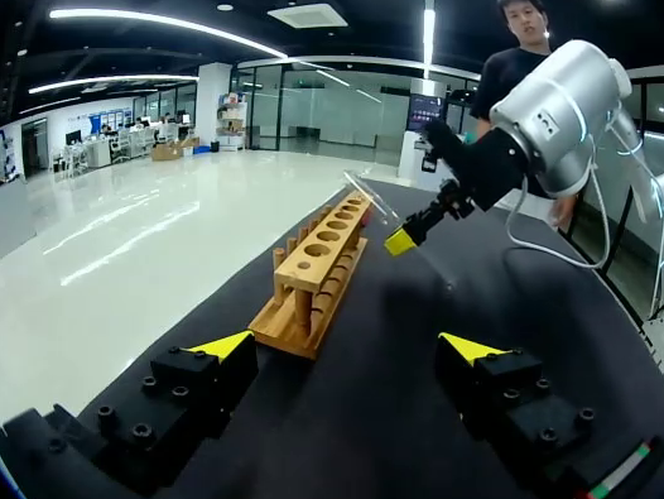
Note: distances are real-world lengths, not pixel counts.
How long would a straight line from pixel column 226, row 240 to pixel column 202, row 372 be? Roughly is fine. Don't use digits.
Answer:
Two hundred thirty-two centimetres.
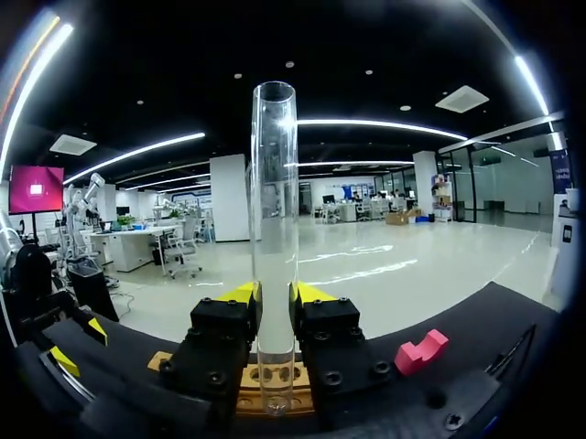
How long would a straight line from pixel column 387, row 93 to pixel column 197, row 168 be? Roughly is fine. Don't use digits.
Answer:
Four hundred ninety-five centimetres.
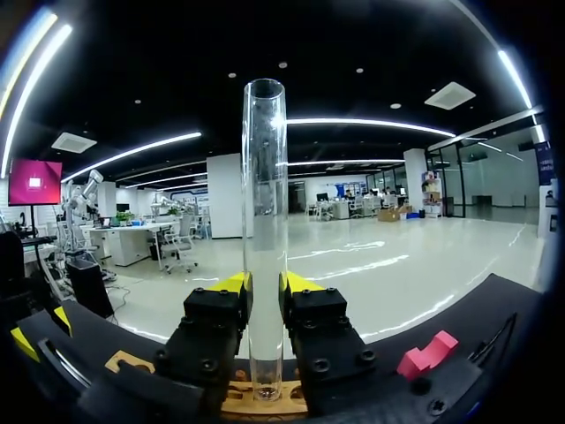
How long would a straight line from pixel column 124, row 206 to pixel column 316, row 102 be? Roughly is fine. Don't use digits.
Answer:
Six hundred thirty-two centimetres.
